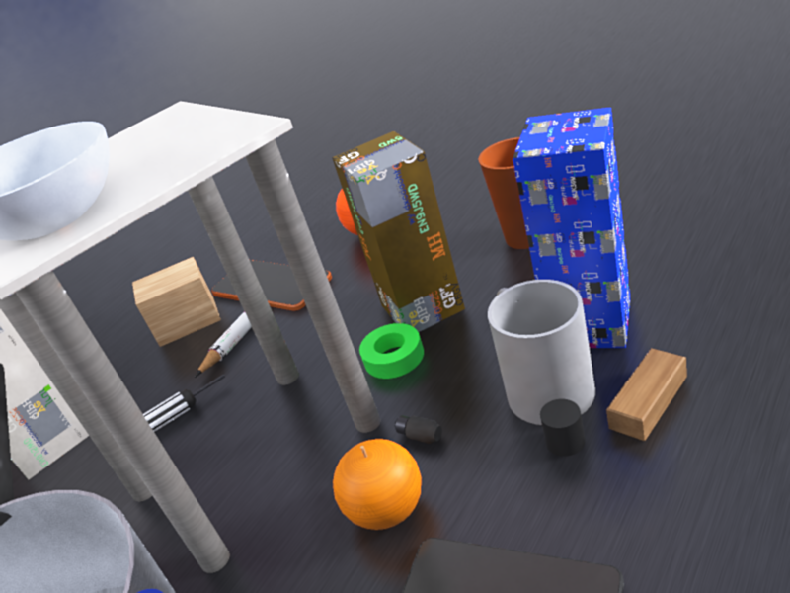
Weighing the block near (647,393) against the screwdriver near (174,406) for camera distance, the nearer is the block.
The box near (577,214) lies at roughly 59.9cm from the camera.
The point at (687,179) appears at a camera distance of 87.0cm.
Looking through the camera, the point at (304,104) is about 145.7cm away.
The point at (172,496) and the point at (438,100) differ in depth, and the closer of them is the point at (172,496).
